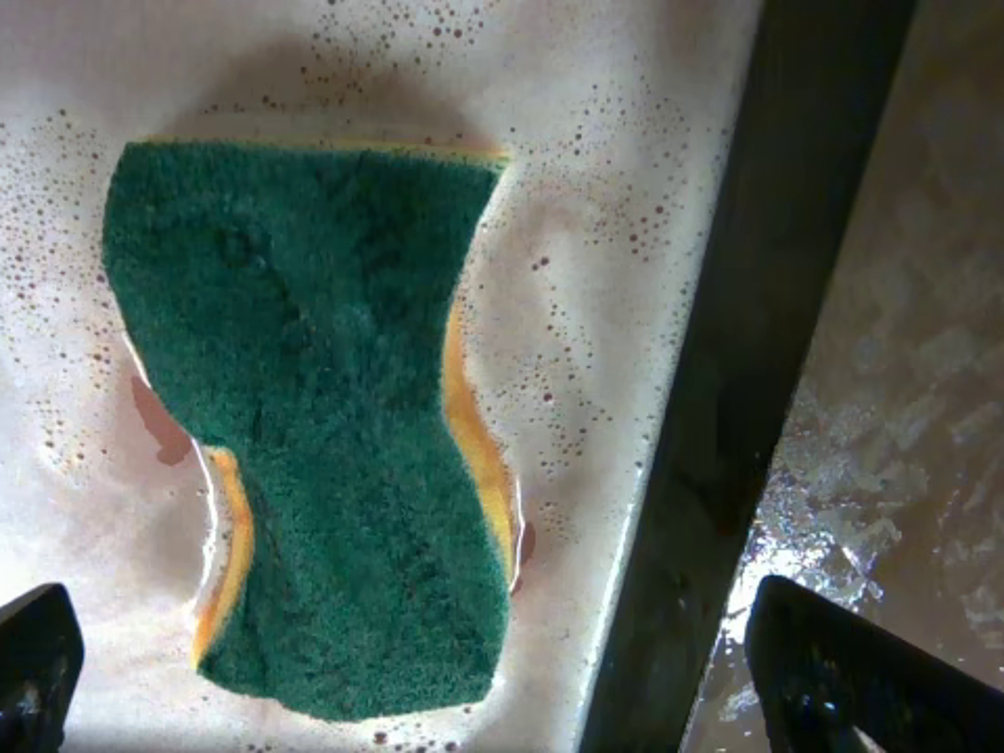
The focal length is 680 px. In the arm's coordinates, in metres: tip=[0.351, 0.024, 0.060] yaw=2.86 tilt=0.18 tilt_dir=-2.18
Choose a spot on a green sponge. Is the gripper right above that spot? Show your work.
Green sponge: at (323, 419)
Spot straight below the gripper: (402, 507)
Gap right in the image ≈ -0.014 m
Gap up in the image ≈ 0.018 m
Image right, in the arm's axes = (cos(yaw), sin(yaw)) = (cos(2.86), sin(2.86)) = (-0.961, 0.278)
Image up, in the arm's axes = (-sin(yaw), cos(yaw)) = (-0.278, -0.961)
Move = gap right · image right + gap up · image up = -0.014 · (-0.961, 0.278) + 0.018 · (-0.278, -0.961) = (0.008, -0.021) m
New position = tip + move = (0.351, 0.024) + (0.008, -0.021) = (0.359, 0.003) m
Distance to move = √(0.008² + (-0.021)²) = 0.022 m
Lined up (within 0.02 m)? 0.022 ≥ 0.02, so no
